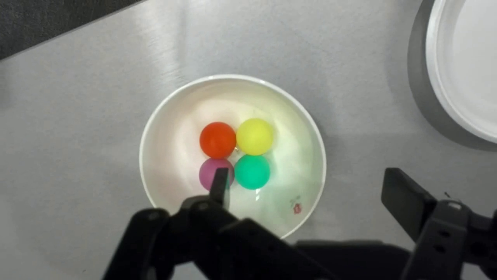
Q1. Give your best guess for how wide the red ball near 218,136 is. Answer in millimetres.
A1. 38

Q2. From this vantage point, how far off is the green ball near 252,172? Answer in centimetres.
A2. 30

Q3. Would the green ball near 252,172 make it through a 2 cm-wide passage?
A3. nope

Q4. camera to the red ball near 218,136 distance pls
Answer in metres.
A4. 0.30

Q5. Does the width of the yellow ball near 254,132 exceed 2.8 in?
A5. nope

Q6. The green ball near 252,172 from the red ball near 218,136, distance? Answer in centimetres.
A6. 5

